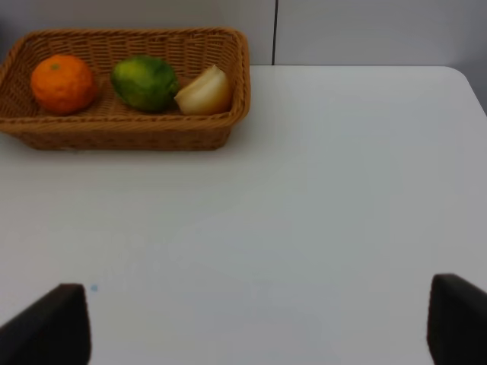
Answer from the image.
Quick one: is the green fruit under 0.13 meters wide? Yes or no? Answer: yes
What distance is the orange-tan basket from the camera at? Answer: Its depth is about 0.482 meters.
